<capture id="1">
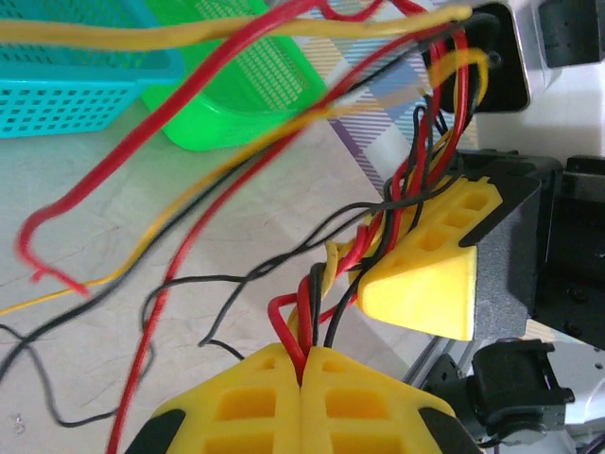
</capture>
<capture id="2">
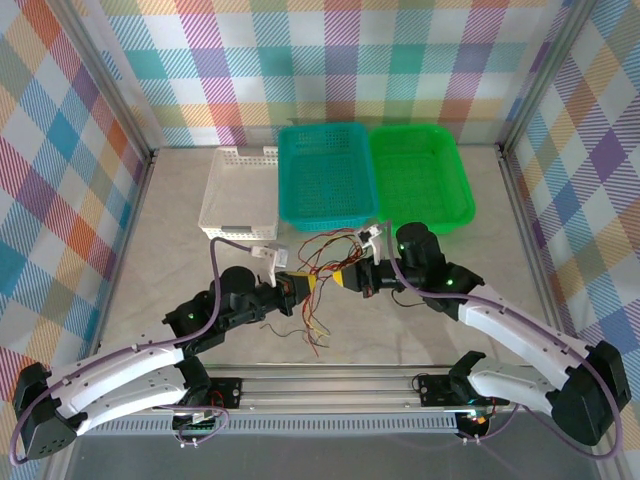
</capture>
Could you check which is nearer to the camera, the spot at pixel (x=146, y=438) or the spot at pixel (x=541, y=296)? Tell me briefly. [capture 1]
That would be the spot at pixel (x=146, y=438).

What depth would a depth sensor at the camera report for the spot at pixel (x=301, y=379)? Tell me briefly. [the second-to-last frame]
Looks like 7.4 centimetres.

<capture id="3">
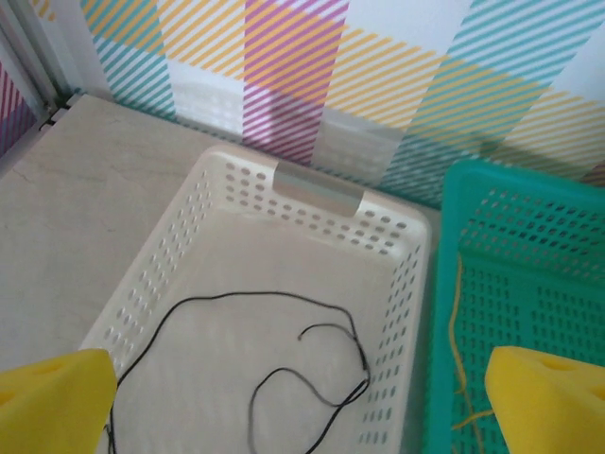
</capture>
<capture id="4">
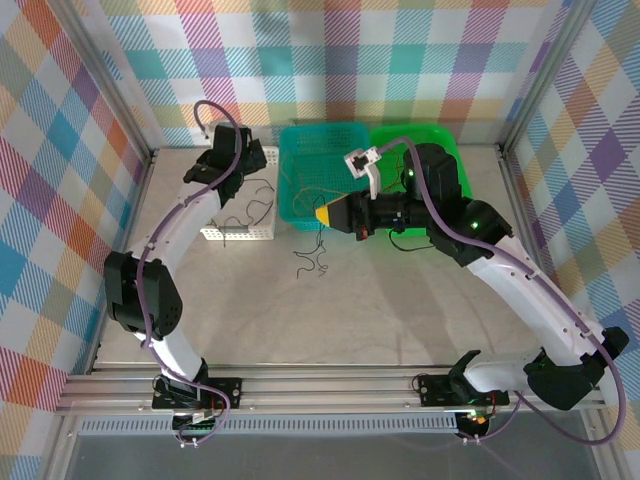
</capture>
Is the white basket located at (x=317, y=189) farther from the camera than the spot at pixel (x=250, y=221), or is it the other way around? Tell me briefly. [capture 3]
That's the spot at pixel (x=250, y=221).

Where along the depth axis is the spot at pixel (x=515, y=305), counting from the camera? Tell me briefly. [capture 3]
It's about 37.3 centimetres away.

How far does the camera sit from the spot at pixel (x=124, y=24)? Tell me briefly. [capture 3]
36.9 centimetres.

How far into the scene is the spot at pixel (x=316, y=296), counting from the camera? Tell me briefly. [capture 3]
35.2 centimetres.

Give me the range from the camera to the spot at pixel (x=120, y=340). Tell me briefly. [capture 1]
The spot at pixel (x=120, y=340) sits about 27.7 centimetres away.

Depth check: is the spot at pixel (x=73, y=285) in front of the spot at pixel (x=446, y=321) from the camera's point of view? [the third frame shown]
No

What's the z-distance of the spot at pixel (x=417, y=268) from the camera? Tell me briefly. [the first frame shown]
It's 11.6 centimetres away.

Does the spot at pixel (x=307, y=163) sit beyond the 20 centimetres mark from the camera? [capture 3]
Yes

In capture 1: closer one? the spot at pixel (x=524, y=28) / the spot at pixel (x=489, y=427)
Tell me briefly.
The spot at pixel (x=524, y=28) is nearer the lens.

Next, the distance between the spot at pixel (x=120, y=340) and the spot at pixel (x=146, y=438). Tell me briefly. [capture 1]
Just about 25.3 centimetres.

